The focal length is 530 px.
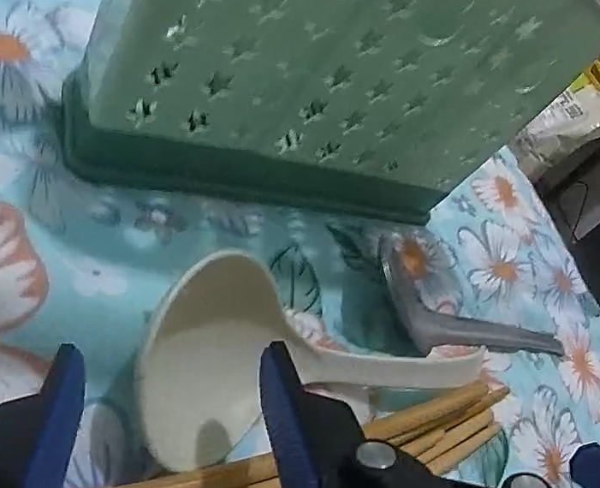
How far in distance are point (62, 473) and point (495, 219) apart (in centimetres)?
27.6

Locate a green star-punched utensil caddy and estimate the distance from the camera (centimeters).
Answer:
[328, 51], 15.3 centimeters

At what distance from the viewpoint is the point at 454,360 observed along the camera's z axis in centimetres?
18.4

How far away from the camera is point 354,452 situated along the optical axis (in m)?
0.083

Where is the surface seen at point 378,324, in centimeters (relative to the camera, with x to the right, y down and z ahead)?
(3.1, 3.1, 20.0)

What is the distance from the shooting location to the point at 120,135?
6.18 inches

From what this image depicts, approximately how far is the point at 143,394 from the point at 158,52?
0.298ft

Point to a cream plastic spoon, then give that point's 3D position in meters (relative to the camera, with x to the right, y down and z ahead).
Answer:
(207,369), at (-0.023, 0.032, 0.129)

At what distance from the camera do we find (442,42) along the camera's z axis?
161 mm

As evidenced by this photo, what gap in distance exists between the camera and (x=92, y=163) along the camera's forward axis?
15.9cm

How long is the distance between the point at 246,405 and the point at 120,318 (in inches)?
1.71

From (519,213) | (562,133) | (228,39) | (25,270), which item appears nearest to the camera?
(25,270)

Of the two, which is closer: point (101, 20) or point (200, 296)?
point (200, 296)

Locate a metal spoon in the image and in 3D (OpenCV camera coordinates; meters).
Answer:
(446, 327), at (0.065, 0.036, 0.223)

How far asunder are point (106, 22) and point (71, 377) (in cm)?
10.9

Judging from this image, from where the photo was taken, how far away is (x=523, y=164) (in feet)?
4.662

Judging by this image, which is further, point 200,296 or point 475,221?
point 475,221

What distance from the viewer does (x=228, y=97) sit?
15.7 cm

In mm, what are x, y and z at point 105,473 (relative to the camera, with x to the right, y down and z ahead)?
(-45, 57, 113)

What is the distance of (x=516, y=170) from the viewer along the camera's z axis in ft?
1.198
